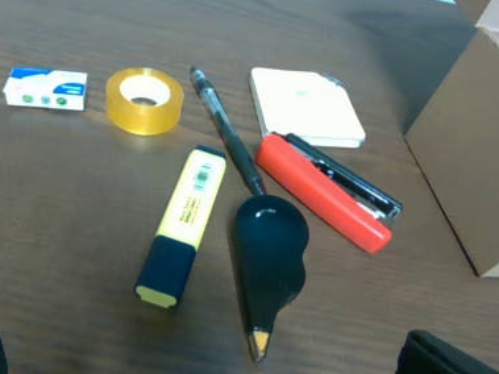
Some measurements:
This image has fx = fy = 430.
Question: Actual length of the white eraser seen at column 38, row 87, please.
Answer: It's 0.05m long.

